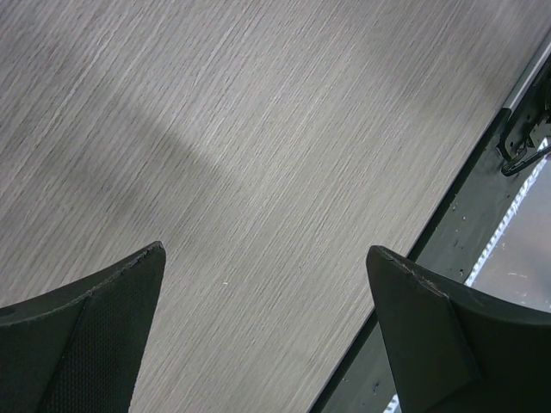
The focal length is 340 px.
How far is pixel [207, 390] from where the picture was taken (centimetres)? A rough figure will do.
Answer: 29 centimeters
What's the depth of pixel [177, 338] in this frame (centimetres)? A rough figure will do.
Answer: 26 centimeters
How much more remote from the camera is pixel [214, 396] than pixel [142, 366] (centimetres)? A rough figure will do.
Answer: 4 centimeters
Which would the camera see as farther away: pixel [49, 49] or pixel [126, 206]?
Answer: pixel [126, 206]
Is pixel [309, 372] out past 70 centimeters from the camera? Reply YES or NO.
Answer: NO
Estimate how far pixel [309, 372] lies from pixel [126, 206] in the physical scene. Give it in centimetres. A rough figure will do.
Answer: 25 centimeters
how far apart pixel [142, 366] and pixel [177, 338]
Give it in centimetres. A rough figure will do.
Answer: 3 centimeters
